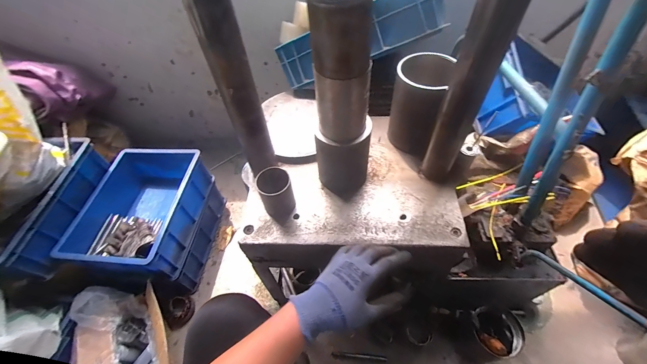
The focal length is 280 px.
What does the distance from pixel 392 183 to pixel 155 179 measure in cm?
85.8

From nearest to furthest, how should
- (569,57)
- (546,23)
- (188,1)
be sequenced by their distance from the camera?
(188,1)
(569,57)
(546,23)

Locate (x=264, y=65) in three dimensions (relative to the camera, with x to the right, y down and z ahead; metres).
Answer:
(-0.219, -0.435, 1.057)

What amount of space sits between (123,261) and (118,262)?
16 mm

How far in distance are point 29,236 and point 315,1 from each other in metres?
0.898

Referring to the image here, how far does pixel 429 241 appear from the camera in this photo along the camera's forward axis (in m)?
0.553

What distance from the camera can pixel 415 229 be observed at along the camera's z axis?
57.1 cm

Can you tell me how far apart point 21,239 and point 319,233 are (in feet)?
2.454

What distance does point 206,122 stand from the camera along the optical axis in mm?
1328

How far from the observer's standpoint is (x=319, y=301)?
15.90 inches

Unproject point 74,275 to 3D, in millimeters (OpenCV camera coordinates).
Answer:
(-708, 264, 807)

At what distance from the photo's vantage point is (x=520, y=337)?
683 mm

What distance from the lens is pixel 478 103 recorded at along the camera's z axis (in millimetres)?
483

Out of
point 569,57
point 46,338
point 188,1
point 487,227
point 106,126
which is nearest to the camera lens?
point 188,1

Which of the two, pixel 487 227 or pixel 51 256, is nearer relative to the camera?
pixel 487 227

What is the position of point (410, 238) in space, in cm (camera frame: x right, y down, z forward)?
(17.2, 11.2, 55.9)

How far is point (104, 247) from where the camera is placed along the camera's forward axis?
857 mm

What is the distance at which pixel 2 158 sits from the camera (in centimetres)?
65.9

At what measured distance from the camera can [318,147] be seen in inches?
22.71

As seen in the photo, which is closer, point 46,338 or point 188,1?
point 188,1

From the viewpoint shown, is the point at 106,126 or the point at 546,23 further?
the point at 106,126

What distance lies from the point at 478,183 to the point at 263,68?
0.826 meters

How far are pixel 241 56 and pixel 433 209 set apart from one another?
1.521 ft
